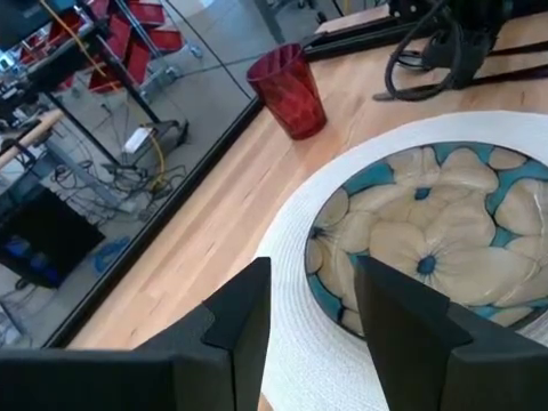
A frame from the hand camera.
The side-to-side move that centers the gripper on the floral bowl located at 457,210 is 146 millimetres to the right.
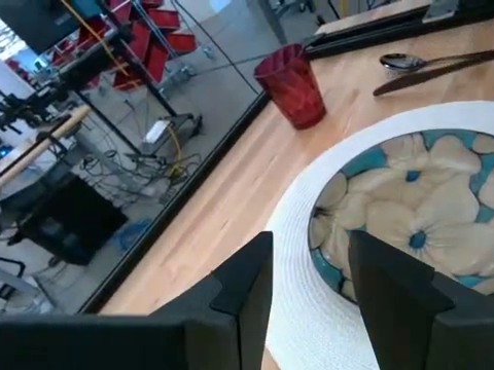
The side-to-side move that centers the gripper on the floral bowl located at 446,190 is 152 millimetres to the right.
